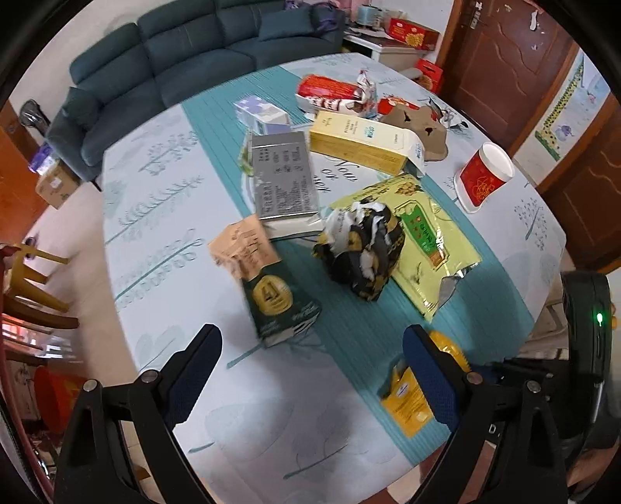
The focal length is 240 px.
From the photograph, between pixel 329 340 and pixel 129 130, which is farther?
pixel 129 130

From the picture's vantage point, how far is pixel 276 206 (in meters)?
0.22

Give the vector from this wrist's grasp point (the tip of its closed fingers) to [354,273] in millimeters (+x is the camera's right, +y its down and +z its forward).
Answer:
(34, -26, 43)

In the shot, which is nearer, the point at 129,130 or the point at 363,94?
the point at 363,94

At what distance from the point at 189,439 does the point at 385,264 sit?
0.776 feet

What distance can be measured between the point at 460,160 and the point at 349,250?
0.878 ft

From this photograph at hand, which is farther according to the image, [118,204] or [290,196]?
[118,204]

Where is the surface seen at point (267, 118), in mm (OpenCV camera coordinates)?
(-53, -179, 256)

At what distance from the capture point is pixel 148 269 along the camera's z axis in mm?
218

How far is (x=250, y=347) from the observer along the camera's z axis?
19.4 centimetres

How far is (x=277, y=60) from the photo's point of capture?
104.9 centimetres

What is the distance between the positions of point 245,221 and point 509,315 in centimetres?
30.4

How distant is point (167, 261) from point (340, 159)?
0.23 metres

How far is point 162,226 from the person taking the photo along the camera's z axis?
0.24 metres

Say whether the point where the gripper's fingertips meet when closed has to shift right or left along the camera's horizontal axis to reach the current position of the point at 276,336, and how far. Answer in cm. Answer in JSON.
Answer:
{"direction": "left", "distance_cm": 2.4}

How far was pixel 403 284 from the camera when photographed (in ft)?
0.66

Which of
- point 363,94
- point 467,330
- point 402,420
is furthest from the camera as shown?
point 363,94

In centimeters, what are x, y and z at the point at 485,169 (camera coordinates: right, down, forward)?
(20.0, -10.5, 20.1)

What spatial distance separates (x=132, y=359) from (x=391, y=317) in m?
0.26

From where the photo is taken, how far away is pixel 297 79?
35.8 centimetres

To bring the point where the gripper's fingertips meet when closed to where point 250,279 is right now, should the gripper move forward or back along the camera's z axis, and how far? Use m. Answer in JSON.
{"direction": "forward", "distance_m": 0.050}

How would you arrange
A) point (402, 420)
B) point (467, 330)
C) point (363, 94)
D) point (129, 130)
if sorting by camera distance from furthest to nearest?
1. point (129, 130)
2. point (363, 94)
3. point (467, 330)
4. point (402, 420)

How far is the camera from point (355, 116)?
0.818 ft

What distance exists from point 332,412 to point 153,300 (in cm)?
20.4

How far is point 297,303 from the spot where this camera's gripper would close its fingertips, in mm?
45

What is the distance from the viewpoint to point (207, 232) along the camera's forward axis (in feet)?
0.77

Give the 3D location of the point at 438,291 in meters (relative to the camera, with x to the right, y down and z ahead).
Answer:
(0.122, 0.027, 0.201)
